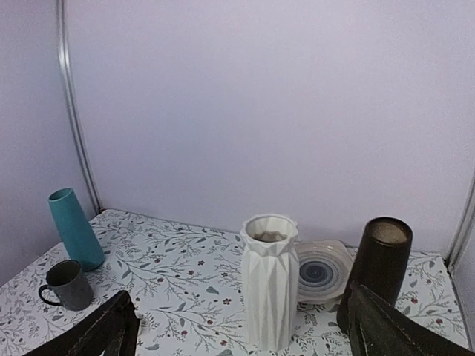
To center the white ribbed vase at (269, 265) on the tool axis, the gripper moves 0.036 metres right and 0.126 metres down.
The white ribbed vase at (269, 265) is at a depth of 0.282 metres.
